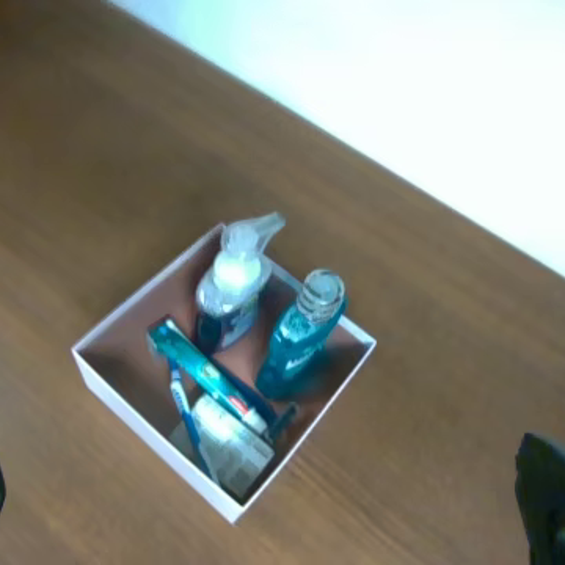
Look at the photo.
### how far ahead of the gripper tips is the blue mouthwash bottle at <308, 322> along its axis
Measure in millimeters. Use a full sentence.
The gripper's remaining advance to be level with the blue mouthwash bottle at <308, 322> is 289 millimeters.

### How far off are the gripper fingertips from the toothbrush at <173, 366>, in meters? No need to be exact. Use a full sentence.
The distance from the fingertips to the toothbrush at <173, 366> is 0.42 meters.

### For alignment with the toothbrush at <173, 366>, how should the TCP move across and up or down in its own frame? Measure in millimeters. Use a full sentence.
Aligning the claw with the toothbrush at <173, 366> in the end effector's frame takes 76 millimeters to the left and 218 millimeters down.

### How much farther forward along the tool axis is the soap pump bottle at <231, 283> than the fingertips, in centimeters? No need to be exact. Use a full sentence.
The approach depth from the fingertips to the soap pump bottle at <231, 283> is about 34 centimeters.

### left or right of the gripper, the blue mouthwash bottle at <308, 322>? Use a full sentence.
The blue mouthwash bottle at <308, 322> is positioned to the gripper's right.

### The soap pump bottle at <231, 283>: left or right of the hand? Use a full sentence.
Horizontally, the soap pump bottle at <231, 283> is offset from the gripper to the left.

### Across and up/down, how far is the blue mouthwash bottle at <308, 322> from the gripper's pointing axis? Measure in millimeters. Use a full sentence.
To center the blue mouthwash bottle at <308, 322> on the tool axis, the gripper moves 48 millimeters to the right and 130 millimeters down.

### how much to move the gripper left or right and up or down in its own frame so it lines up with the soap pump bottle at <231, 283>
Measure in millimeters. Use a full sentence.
To line the gripper up with the soap pump bottle at <231, 283> in its own frame, it should move 16 millimeters to the left and 117 millimeters down.

